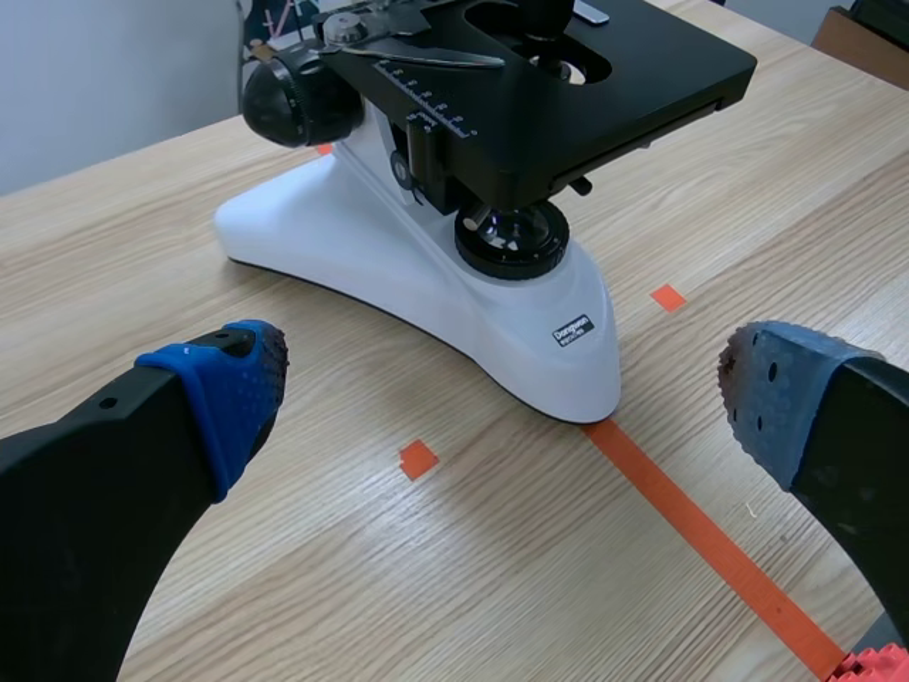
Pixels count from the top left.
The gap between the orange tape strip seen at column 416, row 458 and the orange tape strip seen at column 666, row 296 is 20cm.
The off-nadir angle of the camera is 37 degrees.
